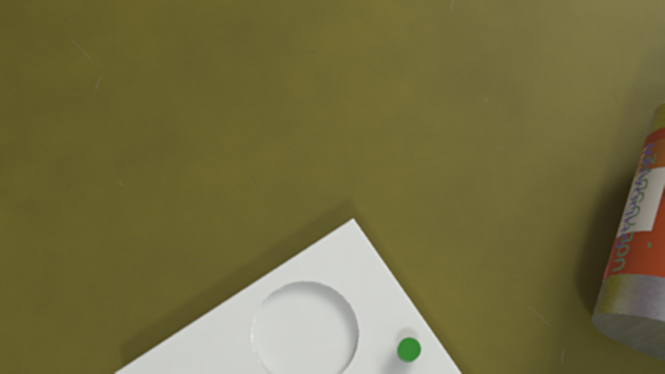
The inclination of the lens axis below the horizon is 73 degrees.
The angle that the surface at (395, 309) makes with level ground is 0 degrees.
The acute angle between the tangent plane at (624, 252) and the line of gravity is 19 degrees.
